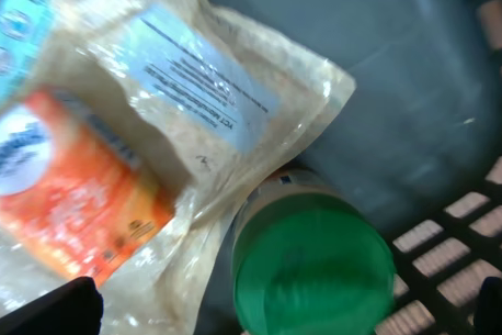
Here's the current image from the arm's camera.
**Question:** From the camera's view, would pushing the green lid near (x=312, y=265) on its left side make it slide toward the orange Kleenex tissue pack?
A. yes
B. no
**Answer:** B

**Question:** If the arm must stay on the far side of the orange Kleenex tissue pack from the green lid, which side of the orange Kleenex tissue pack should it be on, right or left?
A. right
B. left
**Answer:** B

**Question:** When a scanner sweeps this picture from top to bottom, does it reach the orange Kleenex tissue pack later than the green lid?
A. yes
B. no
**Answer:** B

